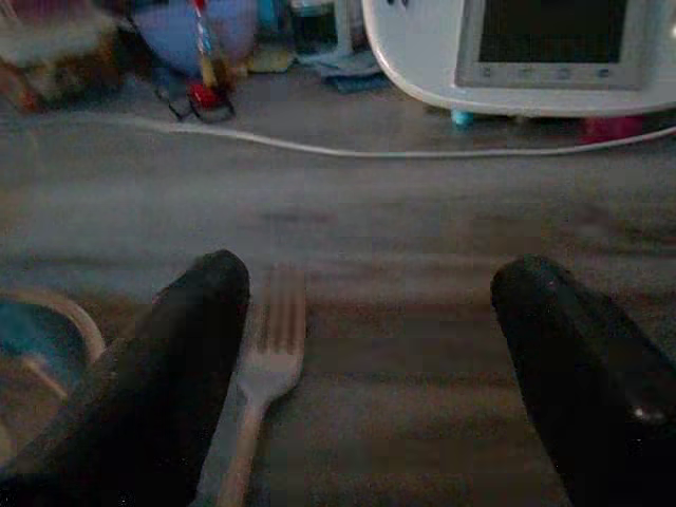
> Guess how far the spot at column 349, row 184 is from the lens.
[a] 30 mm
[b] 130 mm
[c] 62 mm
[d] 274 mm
d
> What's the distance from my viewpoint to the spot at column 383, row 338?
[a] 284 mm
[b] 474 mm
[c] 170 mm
c
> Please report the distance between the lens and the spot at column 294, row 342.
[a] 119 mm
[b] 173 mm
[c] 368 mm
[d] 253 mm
b
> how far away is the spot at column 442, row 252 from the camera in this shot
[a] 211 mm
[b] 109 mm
a
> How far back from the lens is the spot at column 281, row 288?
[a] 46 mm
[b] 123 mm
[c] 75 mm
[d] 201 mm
d
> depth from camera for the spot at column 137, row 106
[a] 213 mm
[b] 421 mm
b
